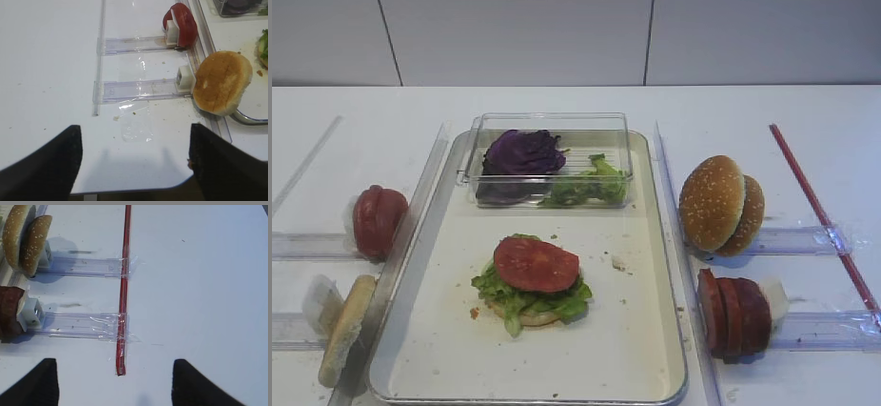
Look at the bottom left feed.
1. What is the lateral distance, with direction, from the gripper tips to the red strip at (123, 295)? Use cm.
Should be 1.4 cm right.
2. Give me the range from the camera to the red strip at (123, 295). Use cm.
It's roughly 36.6 cm from the lens.
